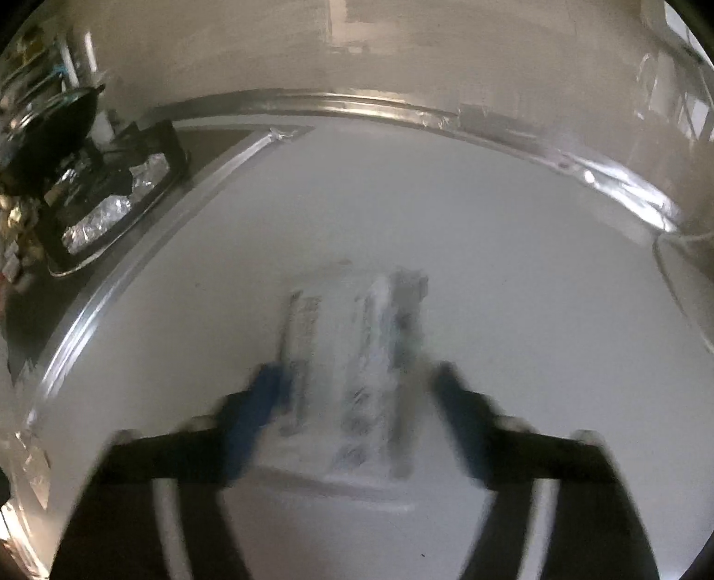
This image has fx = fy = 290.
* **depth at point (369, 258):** 15.7 cm
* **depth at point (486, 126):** 24.3 cm
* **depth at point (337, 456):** 9.8 cm
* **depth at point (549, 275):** 14.6 cm
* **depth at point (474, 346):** 12.3 cm
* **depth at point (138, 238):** 17.6 cm
